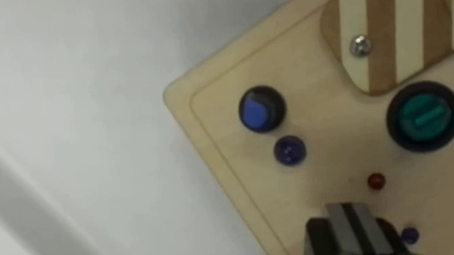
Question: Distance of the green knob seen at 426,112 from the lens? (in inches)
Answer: 6.0 in

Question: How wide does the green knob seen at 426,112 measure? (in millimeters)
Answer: 16 mm

